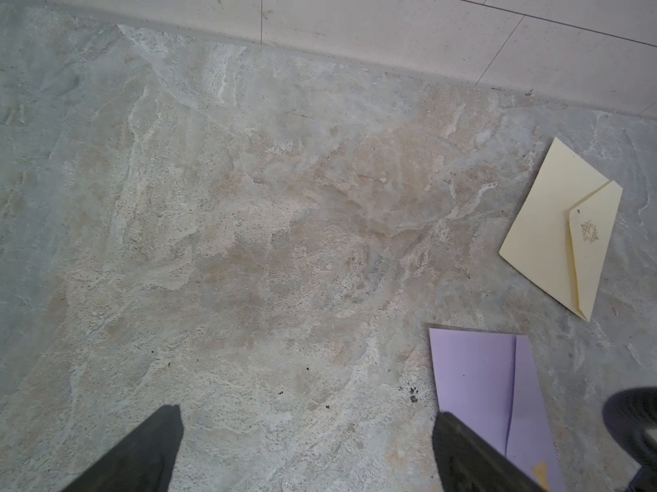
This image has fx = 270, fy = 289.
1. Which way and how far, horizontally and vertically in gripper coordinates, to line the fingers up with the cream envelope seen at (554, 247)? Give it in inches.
right: 11.4 inches, down: 1.6 inches
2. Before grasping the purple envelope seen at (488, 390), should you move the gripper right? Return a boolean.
true
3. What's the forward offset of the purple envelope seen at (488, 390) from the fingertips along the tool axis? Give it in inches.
4.3 inches
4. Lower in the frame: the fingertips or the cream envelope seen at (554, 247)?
the fingertips
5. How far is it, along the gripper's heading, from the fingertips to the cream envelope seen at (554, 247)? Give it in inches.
8.9 inches
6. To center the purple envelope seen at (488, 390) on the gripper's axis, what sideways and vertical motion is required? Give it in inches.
right: 6.6 inches, down: 4.7 inches
